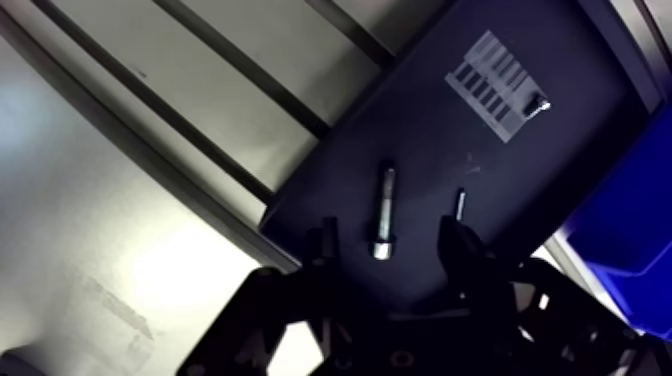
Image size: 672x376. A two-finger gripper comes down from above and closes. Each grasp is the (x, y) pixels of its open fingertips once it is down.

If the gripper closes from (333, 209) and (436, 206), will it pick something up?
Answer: Yes

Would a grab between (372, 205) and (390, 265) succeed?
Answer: No

